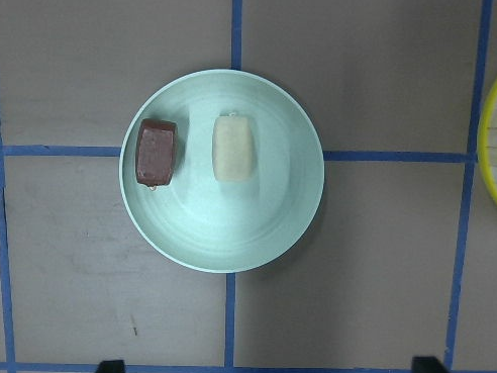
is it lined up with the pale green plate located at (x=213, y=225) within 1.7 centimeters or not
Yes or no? no
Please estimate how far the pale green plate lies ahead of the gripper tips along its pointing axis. Approx. 32.6 centimeters.
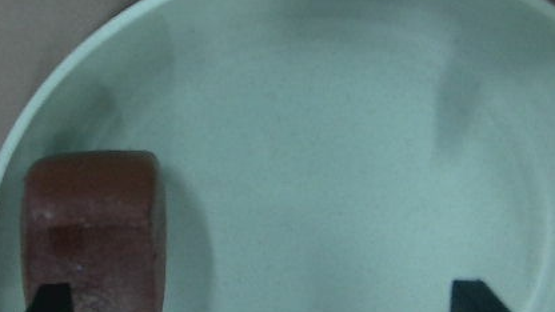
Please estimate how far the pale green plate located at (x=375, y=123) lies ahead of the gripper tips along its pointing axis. Approx. 3.1 centimeters.
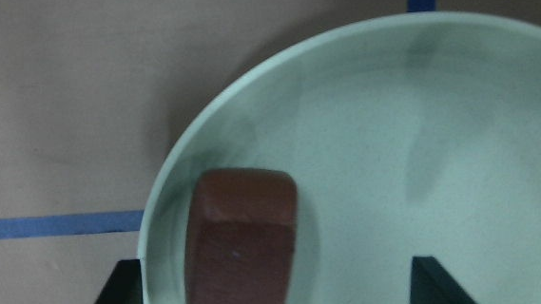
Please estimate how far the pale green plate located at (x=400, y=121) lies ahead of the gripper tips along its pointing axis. Approx. 1.3 centimeters.
